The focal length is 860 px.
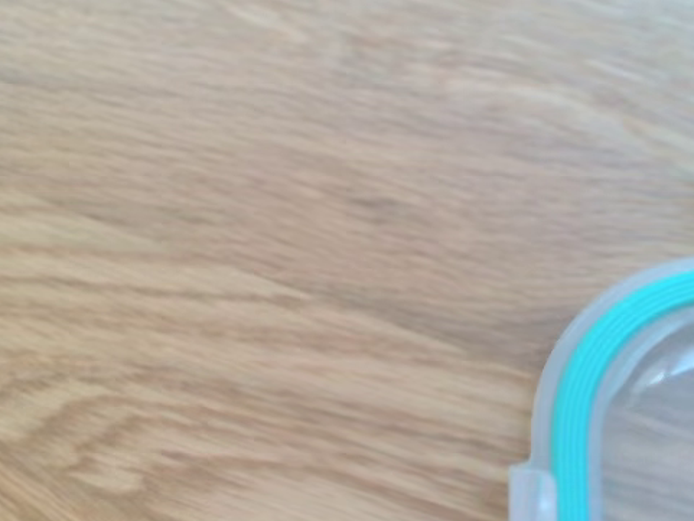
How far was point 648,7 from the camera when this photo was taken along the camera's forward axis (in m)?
0.179

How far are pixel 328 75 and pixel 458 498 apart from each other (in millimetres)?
89

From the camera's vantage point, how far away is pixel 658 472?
0.163m

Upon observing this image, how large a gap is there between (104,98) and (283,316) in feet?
0.198

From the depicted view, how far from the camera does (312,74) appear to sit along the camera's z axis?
0.181m

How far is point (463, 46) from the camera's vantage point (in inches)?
7.09

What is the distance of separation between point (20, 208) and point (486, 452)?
106mm

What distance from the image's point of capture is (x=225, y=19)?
18.5 cm

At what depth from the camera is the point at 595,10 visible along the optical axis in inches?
7.07

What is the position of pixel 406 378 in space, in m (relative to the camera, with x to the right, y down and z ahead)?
(0.012, 0.023, 0.169)

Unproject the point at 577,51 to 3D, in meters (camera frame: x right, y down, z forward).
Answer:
(0.048, -0.043, 0.178)

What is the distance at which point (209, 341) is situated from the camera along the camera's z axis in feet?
0.568

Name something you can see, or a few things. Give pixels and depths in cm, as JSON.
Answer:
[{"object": "lid", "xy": [671, 435], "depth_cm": 16.4}]

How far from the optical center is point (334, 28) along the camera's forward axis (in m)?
0.183
